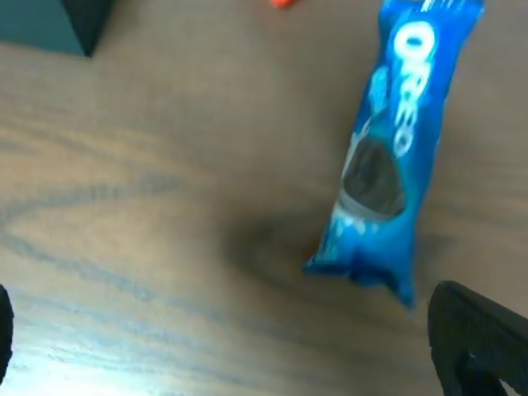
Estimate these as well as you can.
To get the blue packet at (365, 252) out of the picture by the longest sideways route, do I slide it right or left?

Left

Is a rightward sweep from the image centre the one that risks meeting the blue packet at (365, 252)?

Yes

